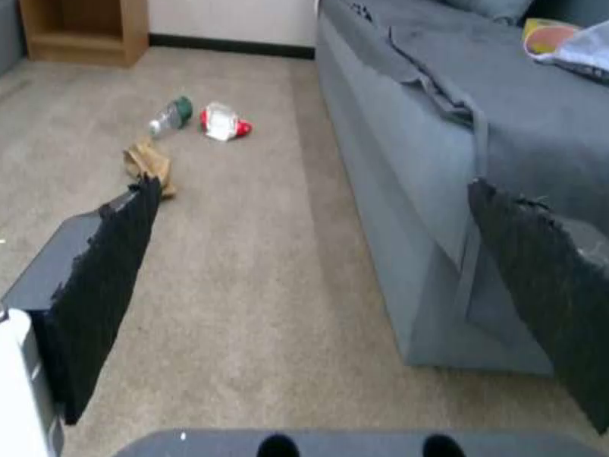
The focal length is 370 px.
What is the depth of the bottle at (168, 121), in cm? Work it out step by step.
Physical size ≈ 15.2 cm
Edge pixels: (152, 137), (190, 101)
Size in pixels = √((190 - 152)² + (137 - 101)²) = 52 px
Distance = focal length · physical size / size in pixels = 370 · 15.2 / 52 = 108.2 cm
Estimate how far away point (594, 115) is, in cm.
48.5
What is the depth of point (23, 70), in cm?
139.2
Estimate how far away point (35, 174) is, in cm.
88.6
